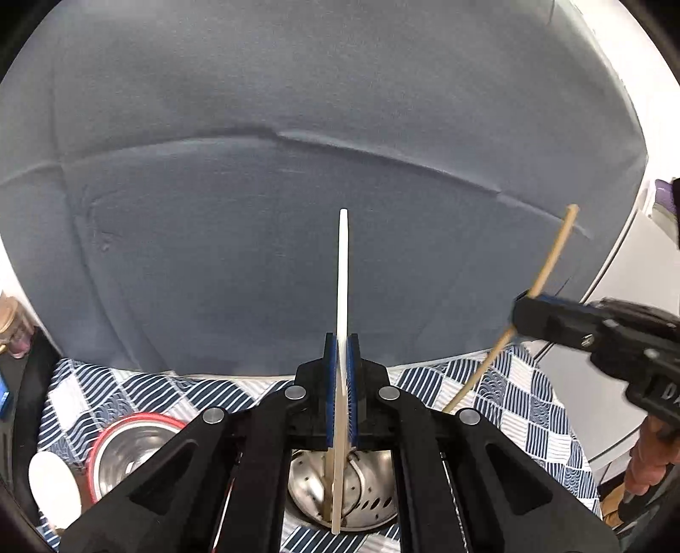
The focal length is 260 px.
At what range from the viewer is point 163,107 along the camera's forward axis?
0.378ft

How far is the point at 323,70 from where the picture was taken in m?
0.128

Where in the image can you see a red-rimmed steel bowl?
(128, 451)

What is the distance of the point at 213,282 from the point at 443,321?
0.973 ft

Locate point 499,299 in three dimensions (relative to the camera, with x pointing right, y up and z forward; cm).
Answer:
(24.7, -3.4, 34.8)

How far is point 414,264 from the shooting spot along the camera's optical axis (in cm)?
25.6

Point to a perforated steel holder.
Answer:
(366, 498)

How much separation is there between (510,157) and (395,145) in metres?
0.125

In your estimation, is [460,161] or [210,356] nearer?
[460,161]

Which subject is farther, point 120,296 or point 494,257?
point 494,257

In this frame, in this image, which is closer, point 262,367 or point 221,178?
point 221,178

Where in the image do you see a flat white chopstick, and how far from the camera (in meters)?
(343, 272), 0.140 meters

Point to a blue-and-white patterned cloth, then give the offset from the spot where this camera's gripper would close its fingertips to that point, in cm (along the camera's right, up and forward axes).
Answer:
[531, 383], offset (43.5, -20.5, 30.5)

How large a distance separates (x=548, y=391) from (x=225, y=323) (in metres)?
0.665

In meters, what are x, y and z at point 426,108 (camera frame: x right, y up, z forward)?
(0.064, 0.123, 0.155)

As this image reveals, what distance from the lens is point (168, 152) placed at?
0.136 metres

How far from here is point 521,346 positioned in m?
0.509

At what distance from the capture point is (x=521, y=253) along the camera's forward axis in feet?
0.948

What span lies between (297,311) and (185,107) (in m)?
0.212

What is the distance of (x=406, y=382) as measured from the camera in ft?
1.300

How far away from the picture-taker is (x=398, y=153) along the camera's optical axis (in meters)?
0.177
